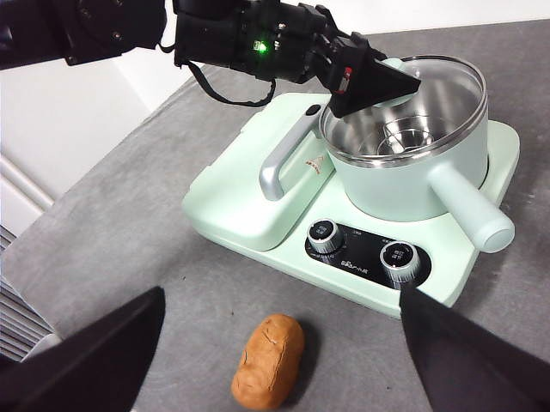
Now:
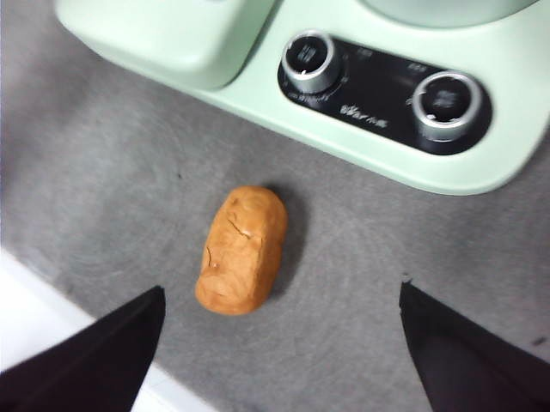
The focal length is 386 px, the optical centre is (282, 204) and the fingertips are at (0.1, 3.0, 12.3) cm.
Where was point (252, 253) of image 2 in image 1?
[276, 355]
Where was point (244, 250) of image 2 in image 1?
[270, 352]
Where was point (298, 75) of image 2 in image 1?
[316, 240]
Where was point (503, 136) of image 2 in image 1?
[438, 278]
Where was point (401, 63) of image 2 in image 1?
[377, 238]
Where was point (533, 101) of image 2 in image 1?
[454, 260]
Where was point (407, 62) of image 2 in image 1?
[380, 237]
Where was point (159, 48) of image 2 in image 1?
[236, 224]
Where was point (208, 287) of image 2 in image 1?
[241, 380]
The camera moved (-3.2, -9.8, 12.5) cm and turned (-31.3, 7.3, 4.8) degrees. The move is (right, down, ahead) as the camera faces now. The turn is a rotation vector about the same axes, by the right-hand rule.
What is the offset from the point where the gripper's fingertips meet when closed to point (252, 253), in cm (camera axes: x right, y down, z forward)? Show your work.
Match in image 1: (276, 355)
Lens distortion: small
Corrected for the turn = (276, 355) rotated by (31.3, -7.3, -4.8) degrees = (230, 139)
Disparity in y = 139 - 253 = -114 px
Pixels from centre = 139 - 204 = -65 px
Depth = (focal length * move down - pixels from centre * move ahead) / disparity = (386 * (-9.8) - (-65) * 12.5) / (-114) = (-3782.8 - (-812.5)) / (-114) = -2970.3 / (-114) = 26.1 cm
Right of the camera = (x - centre x) * depth / focal length = (252 - 282) * 26.1 / 386 = -2.0 cm
Down from the camera = (y - centre y) * depth / focal length = (253 - 204) * 26.1 / 386 = 3.3 cm
From the fingertips = (right, down, depth) - fingertips = (-2.0, 3.3, 26.1) - (0.1, 3.0, 12.3) = (-2.1, 0.3, 13.8) cm
Between the fingers? no
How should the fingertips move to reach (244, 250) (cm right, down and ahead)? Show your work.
Match in image 1: (270, 352)
Lens distortion: small
Corrected for the turn = (270, 352) rotated by (31.3, -7.3, -4.8) degrees = (224, 137)
Disparity in y = 137 - 250 = -113 px
Pixels from centre = 137 - 204 = -67 px
Depth = (focal length * move down - pixels from centre * move ahead) / disparity = (386 * (-9.8) - (-67) * 12.5) / (-113) = (-3782.8 - (-837.5)) / (-113) = -2945.3 / (-113) = 26.1 cm
Right of the camera = (x - centre x) * depth / focal length = (244 - 282) * 26.1 / 386 = -2.6 cm
Down from the camera = (y - centre y) * depth / focal length = (250 - 204) * 26.1 / 386 = 3.1 cm
From the fingertips = (right, down, depth) - fingertips = (-2.6, 3.1, 26.1) - (0.1, 3.0, 12.3) = (-2.7, 0.1, 13.8) cm
Between the fingers? no
